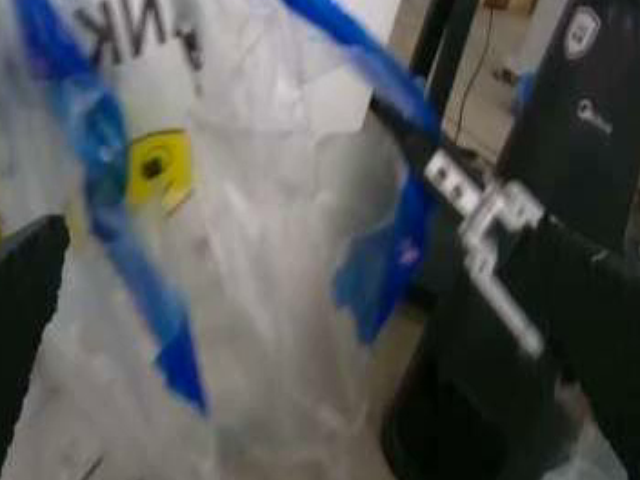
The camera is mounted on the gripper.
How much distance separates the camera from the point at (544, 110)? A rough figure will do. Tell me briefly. 75 centimeters.
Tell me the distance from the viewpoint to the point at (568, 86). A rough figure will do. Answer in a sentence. I'd estimate 72 centimeters.
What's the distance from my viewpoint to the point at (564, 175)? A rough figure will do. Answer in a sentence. The camera is 72 centimeters from the point at (564, 175).
